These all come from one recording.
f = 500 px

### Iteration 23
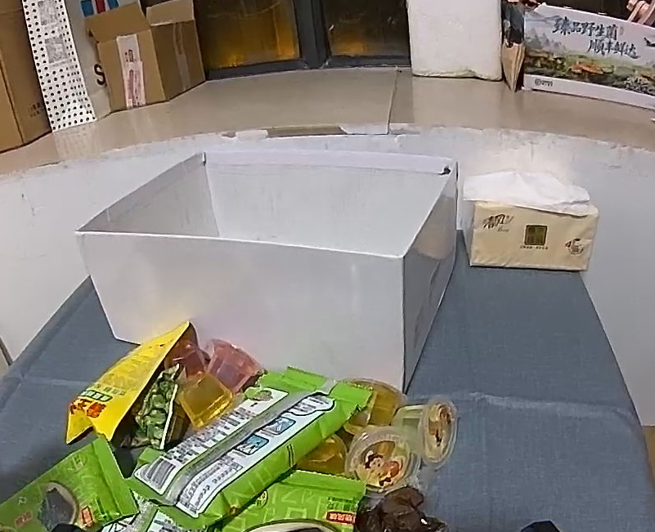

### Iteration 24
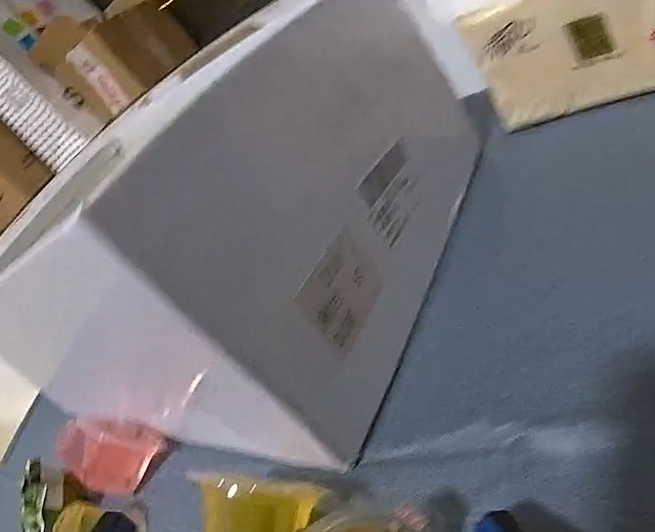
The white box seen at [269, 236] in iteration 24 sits 146 millimetres from the camera.
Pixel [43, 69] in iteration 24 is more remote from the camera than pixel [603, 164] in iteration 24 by 540 millimetres.
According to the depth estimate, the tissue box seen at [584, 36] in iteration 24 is 222 millimetres from the camera.
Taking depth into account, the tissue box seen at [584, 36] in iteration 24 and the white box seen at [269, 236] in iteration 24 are 207 millimetres apart.
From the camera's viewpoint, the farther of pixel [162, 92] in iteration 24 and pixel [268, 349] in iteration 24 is pixel [162, 92] in iteration 24.
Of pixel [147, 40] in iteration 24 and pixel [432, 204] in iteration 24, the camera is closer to pixel [432, 204] in iteration 24.
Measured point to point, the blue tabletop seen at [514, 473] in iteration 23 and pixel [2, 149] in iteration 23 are 1009 millimetres apart.
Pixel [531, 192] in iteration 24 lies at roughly 224 millimetres from the camera.
